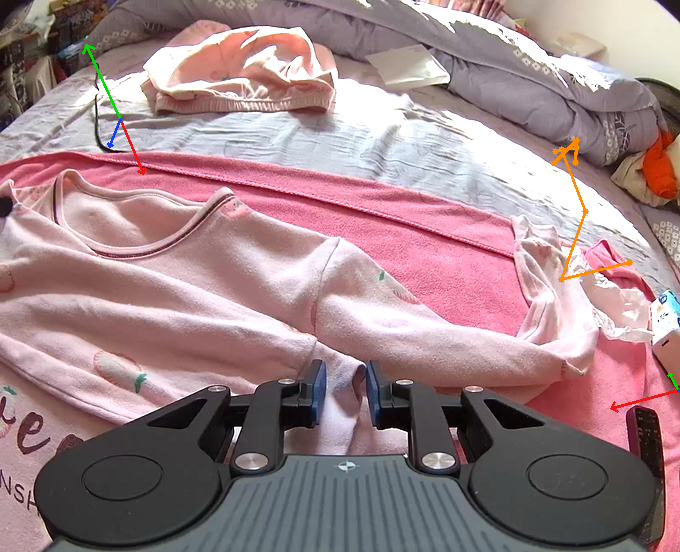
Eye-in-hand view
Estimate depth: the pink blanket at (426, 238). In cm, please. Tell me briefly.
I'd say 27.5 centimetres.
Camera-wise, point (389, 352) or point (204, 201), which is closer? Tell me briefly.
Pretty sure it's point (389, 352).
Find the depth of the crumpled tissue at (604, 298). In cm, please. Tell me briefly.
Close to 29.5 centimetres.
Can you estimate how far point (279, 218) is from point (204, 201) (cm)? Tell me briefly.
About 6.5 centimetres apart.
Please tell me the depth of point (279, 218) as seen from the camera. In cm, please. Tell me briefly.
Maybe 24.2 centimetres.
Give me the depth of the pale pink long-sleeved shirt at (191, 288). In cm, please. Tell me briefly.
Around 16.6 centimetres.
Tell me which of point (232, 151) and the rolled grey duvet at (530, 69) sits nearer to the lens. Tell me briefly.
Should be point (232, 151).
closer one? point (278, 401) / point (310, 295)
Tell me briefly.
Point (278, 401) is closer to the camera.
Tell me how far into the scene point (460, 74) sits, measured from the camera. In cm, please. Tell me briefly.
Roughly 57.0 centimetres from the viewpoint.
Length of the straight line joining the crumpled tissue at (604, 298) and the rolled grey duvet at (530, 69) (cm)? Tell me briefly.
63.4 centimetres
